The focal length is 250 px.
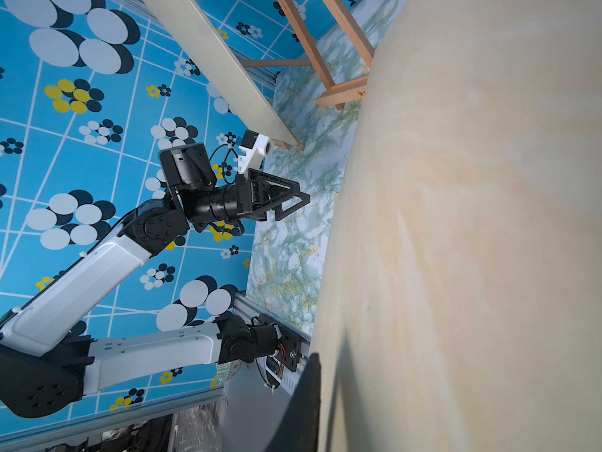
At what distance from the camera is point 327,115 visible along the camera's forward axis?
21.72 inches

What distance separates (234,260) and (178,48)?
0.626m

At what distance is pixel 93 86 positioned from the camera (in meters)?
0.703

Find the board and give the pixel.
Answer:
(503,234)

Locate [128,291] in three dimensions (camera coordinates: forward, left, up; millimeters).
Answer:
(748, 457, -163)

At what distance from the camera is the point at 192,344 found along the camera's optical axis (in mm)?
509

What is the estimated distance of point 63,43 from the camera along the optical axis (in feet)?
2.213

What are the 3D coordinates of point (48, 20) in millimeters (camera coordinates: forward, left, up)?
(661, 583, 448)

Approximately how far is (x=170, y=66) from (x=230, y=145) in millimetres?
252

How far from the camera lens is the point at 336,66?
0.550 m

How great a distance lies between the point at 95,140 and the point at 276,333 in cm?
64.6

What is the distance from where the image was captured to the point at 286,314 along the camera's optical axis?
1.896 feet

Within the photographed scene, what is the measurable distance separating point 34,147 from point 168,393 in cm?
67.6

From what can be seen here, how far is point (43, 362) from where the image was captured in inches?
15.39

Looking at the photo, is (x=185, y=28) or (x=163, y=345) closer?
(x=163, y=345)

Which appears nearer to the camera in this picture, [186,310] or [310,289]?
[310,289]

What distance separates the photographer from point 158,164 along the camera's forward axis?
78.0 centimetres

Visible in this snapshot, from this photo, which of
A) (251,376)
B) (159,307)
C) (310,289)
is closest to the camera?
(310,289)
